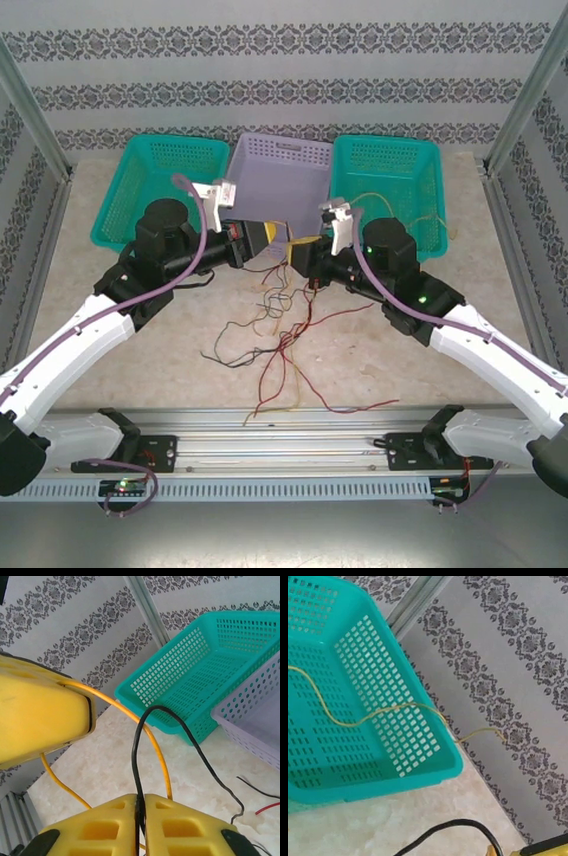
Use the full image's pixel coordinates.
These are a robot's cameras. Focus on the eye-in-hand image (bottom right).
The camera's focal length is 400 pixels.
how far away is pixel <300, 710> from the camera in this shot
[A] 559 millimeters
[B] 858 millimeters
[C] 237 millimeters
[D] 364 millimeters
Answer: A
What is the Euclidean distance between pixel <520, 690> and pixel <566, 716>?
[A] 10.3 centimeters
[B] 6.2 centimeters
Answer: A
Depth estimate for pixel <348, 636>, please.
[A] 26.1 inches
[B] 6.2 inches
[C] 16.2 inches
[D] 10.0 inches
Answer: A
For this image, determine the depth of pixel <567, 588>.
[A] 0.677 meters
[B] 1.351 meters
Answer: A
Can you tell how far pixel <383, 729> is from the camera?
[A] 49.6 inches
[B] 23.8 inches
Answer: B
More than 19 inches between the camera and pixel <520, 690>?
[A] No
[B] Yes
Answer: B
